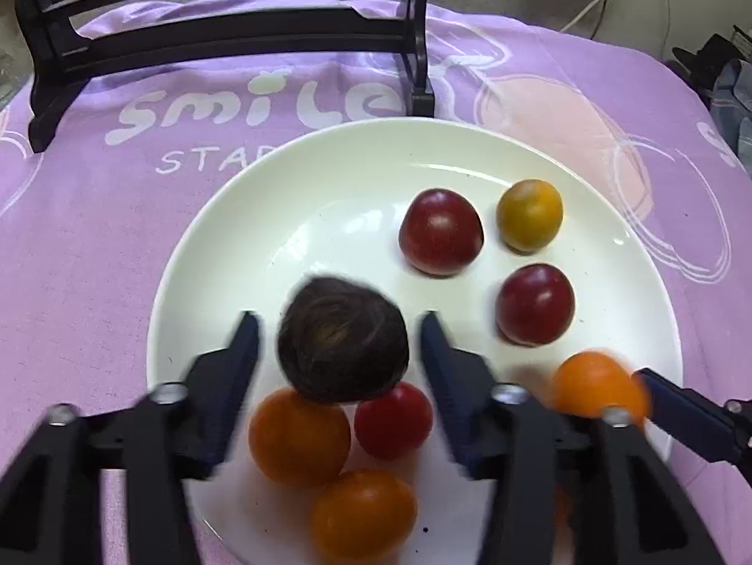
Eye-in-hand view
- nearer to lens (the dark wrinkled fruit located at 342,338 / the white plate located at 324,203): The dark wrinkled fruit
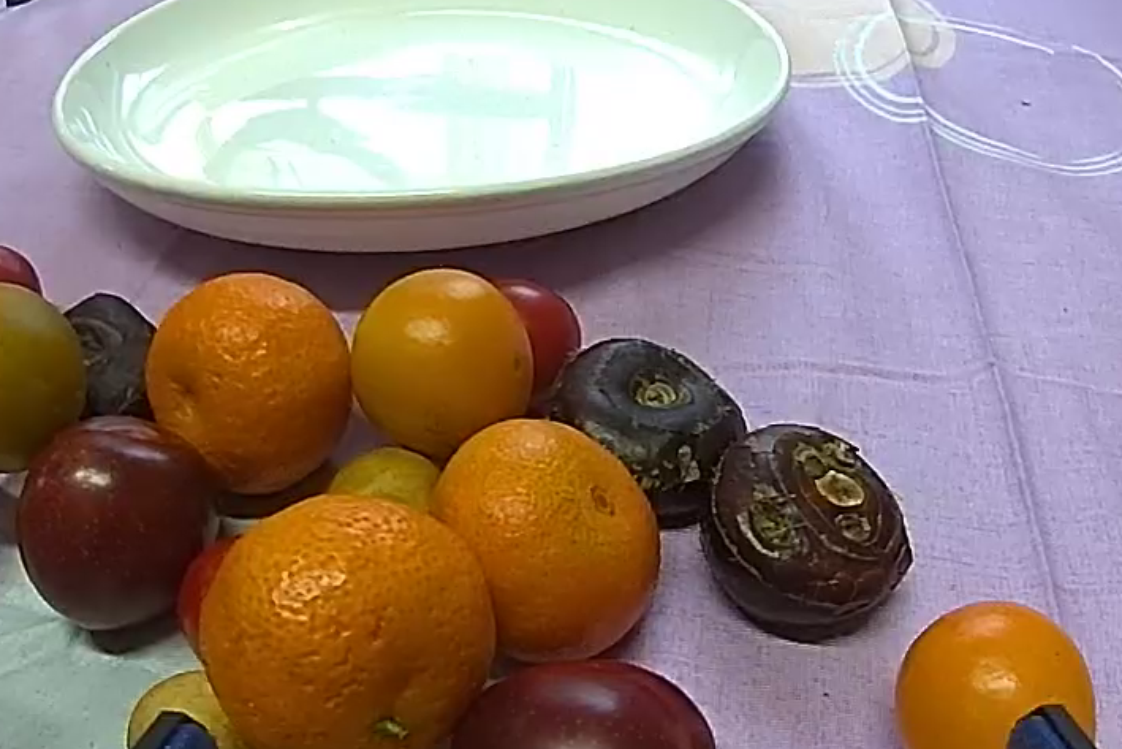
- nearer to lens (the dark brown nut-like fruit located at 809,540 / the white plate located at 369,97): The dark brown nut-like fruit
